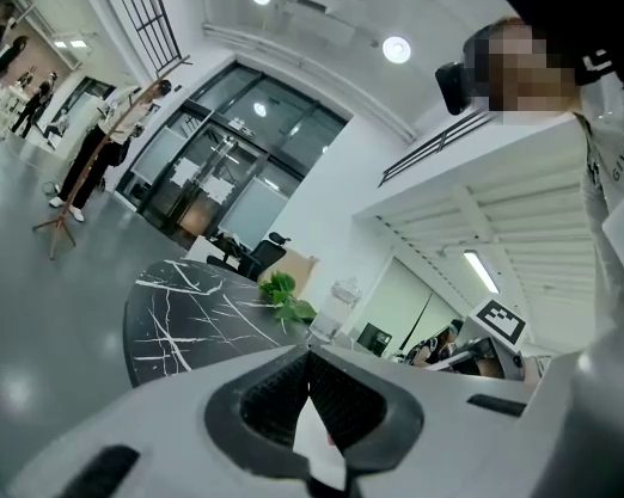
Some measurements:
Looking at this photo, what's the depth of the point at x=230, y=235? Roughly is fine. The point at x=230, y=235 sits about 10 feet away.
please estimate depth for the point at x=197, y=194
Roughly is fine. It's roughly 10 feet from the lens.
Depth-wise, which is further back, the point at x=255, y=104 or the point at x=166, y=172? The point at x=255, y=104 is further away.
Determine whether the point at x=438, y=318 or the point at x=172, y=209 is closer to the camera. The point at x=172, y=209 sits closer.
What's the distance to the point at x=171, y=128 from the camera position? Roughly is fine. 10 feet from the camera.
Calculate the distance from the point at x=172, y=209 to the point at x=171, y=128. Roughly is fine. approx 6 feet
